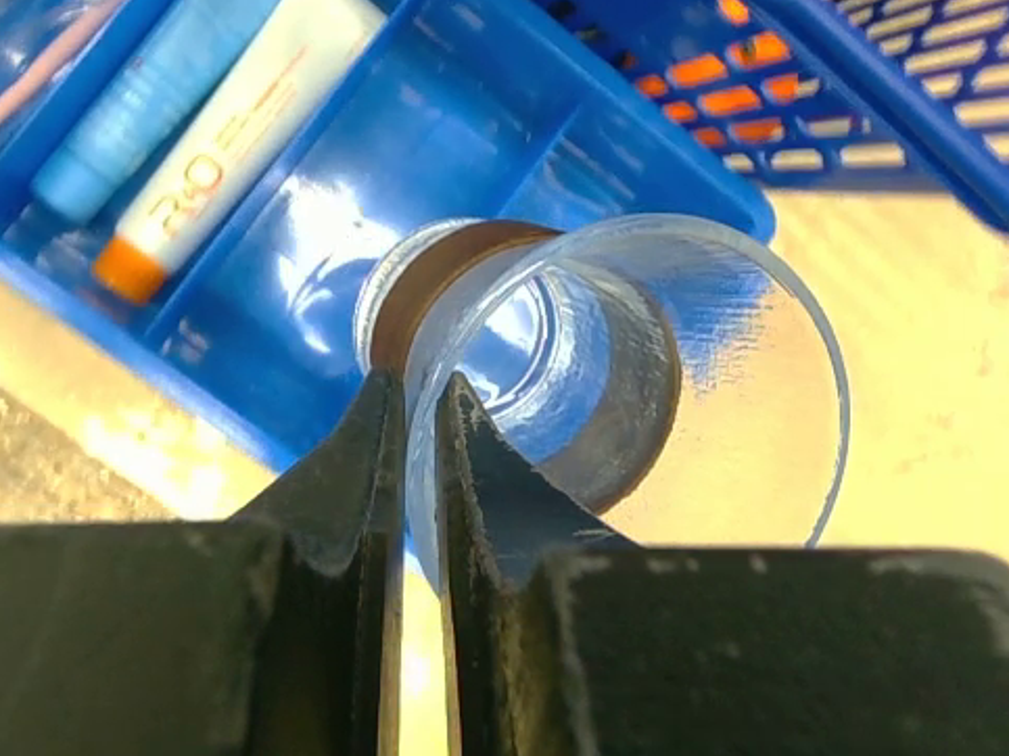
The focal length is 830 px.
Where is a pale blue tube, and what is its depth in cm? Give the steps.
Position in the image: (201, 34)
Opposite edges: (137, 50), (201, 100)
Span in the image = √((201 − 137)² + (100 − 50)²) = 81 px
Actual span ≈ 3.2 cm
Distance = focal length × actual span / span in the image = 830 × 3.2 / 81 = 32.8 cm
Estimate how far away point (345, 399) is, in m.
0.38
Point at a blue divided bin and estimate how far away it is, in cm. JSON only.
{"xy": [471, 111], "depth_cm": 39.0}
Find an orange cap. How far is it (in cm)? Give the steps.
Position in the image: (124, 268)
Opposite edges: (101, 253), (155, 292)
Span in the image = √((155 − 101)² + (292 − 253)²) = 67 px
Actual span ≈ 2.7 cm
Distance = focal length × actual span / span in the image = 830 × 2.7 / 67 = 33.4 cm
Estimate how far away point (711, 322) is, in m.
0.16
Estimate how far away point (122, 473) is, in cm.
36.8
